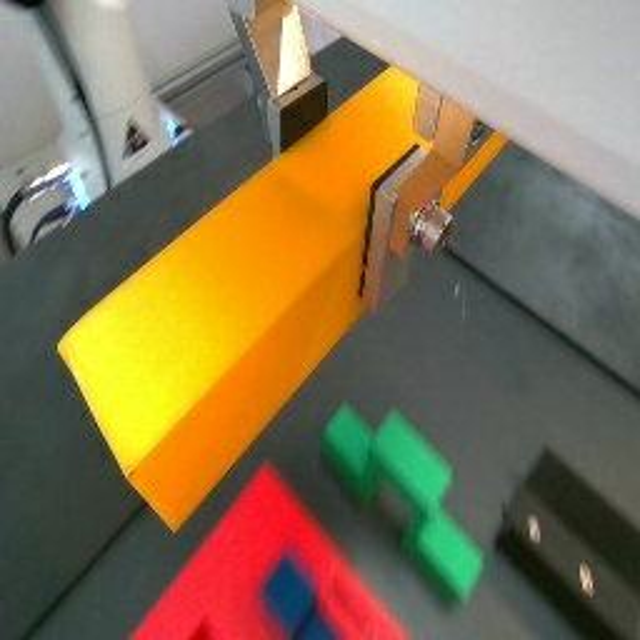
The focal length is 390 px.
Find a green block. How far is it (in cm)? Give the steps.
Pixel: (441, 551)
Edge pixels: (425, 576), (468, 539)
Size in the image = sqrt((468 - 425)**2 + (576 - 539)**2) = 57 px
True size ~ 4.9 cm
Depth = focal length * true size / size in the image = 390 * 4.9 / 57 = 33.5 cm
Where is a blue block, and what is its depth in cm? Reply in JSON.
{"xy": [288, 591], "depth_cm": 26.2}
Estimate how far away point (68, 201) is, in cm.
54.4
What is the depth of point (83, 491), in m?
0.357
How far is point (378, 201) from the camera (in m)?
0.118
